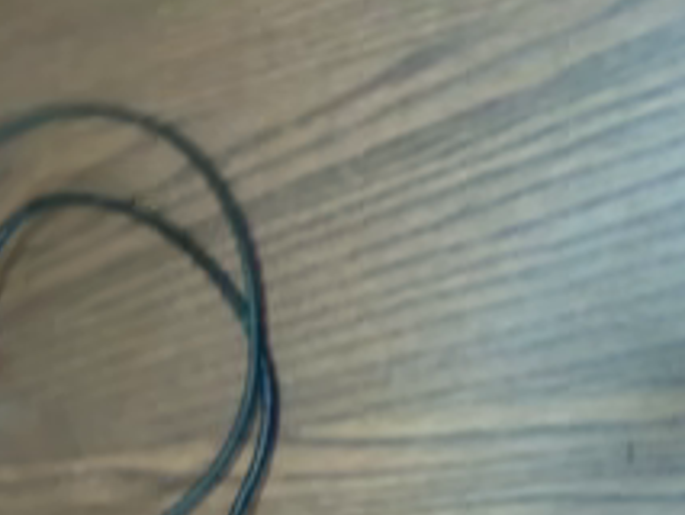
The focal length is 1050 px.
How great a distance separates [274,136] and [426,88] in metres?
0.058

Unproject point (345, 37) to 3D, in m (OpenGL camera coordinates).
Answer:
(0.001, 0.076, -0.361)

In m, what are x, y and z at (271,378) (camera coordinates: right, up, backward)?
(-0.025, -0.043, -0.369)

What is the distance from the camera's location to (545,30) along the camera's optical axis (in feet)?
1.095

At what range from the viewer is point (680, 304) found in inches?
12.41

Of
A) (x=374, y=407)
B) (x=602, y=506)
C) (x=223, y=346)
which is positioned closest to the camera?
(x=602, y=506)

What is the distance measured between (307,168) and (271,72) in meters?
0.037

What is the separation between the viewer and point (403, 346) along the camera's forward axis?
350 mm

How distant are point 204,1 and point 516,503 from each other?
0.209 meters

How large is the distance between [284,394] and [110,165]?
0.111 m

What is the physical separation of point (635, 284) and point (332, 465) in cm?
11.9

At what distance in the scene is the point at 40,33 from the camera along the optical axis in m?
0.413

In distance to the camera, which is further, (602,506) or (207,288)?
(207,288)

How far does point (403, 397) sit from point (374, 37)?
122 millimetres

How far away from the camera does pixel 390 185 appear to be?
13.92 inches

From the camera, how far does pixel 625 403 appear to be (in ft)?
1.053

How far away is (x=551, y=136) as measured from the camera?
1.089 feet

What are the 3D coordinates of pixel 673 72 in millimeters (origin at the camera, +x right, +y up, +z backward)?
(101, 56, -318)

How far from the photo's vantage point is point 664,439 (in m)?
0.316

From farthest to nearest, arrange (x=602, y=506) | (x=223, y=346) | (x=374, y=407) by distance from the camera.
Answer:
(x=223, y=346), (x=374, y=407), (x=602, y=506)

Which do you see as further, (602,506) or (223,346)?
(223,346)

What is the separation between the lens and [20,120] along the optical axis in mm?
416
